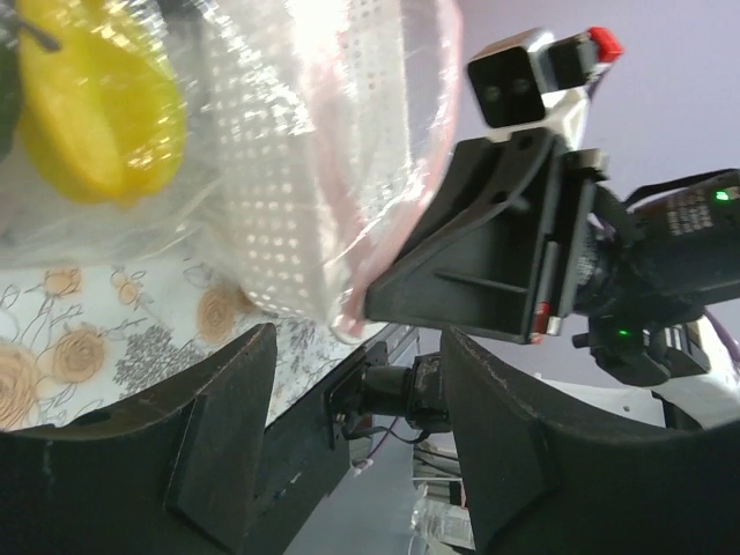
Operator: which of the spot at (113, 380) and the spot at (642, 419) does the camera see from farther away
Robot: The spot at (642, 419) lies farther out.
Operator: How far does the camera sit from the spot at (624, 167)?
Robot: Its depth is about 67.8 cm.
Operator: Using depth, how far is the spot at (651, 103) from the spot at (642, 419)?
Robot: The distance is about 46.3 cm.
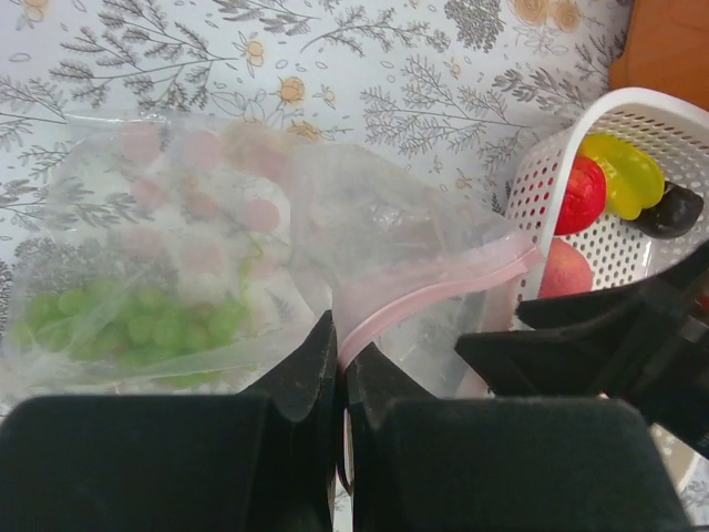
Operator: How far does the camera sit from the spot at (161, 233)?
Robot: Its depth is about 31.2 cm.
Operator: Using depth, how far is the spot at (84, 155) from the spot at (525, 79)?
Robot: The distance is about 36.8 cm.
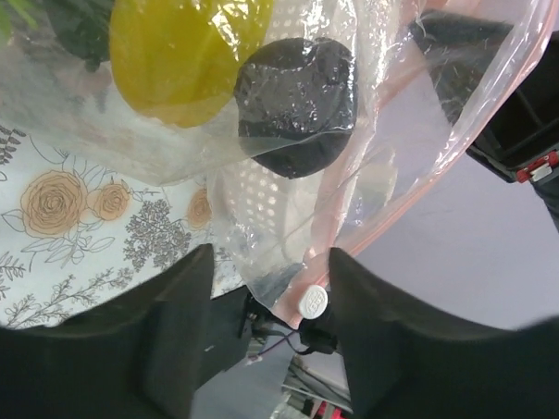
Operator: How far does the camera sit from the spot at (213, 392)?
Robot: Its depth is about 49.3 cm.
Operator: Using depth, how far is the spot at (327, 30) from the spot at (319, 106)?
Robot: The distance is about 2.8 cm.
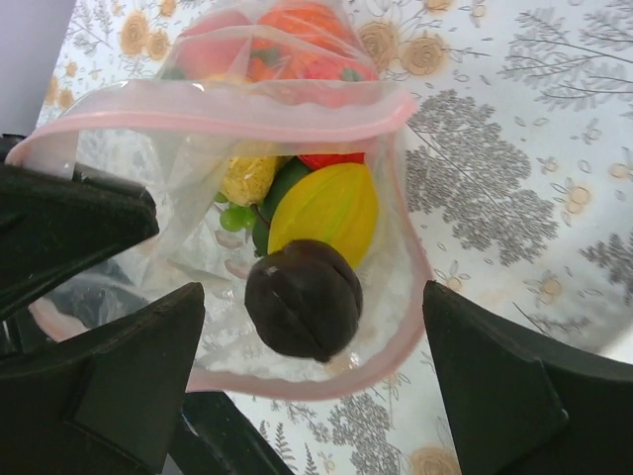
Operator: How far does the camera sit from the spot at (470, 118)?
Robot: Its depth is about 26.5 cm.
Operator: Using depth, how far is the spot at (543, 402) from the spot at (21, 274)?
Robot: The distance is about 13.3 cm.
